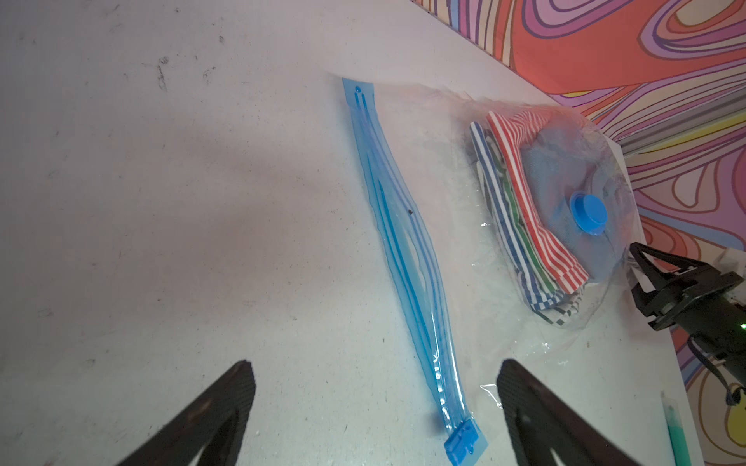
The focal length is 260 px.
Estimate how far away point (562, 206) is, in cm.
32.0
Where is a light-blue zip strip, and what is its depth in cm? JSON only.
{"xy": [410, 254], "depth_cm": 23.1}
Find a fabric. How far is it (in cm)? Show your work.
Position in the image: (550, 303)
Edges: (477, 163), (568, 319)
Size in pixels = sqrt((568 - 477)**2 + (319 - 163)**2) = 181 px
Actual size ~ 21.6 cm
Distance = focal length * actual size / size in pixels = 260 * 21.6 / 181 = 31.0 cm
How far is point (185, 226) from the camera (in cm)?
15.6
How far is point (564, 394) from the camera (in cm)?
29.3
